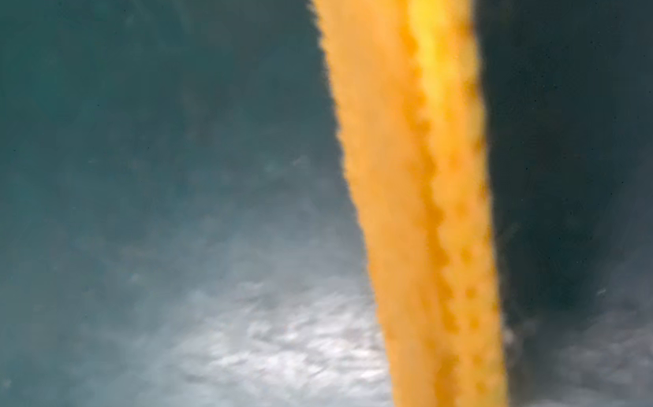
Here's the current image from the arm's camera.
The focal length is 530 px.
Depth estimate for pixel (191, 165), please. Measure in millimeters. Close to 118 millimeters.
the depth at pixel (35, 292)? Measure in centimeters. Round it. I'd say 14 centimeters.
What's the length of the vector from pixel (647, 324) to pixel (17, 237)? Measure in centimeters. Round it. It's about 13 centimeters.
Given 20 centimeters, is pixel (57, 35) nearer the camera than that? Yes
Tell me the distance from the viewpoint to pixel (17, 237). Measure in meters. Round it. Looks like 0.13 meters.
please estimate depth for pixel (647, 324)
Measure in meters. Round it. The depth is 0.09 meters.
